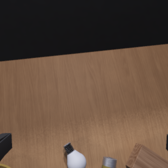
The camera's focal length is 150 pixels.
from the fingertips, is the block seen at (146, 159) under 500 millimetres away yes
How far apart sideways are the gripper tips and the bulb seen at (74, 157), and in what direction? For the bulb seen at (74, 157): 2.6 centimetres left.
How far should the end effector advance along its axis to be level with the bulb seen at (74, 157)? The bulb seen at (74, 157) is 16.2 centimetres ahead.
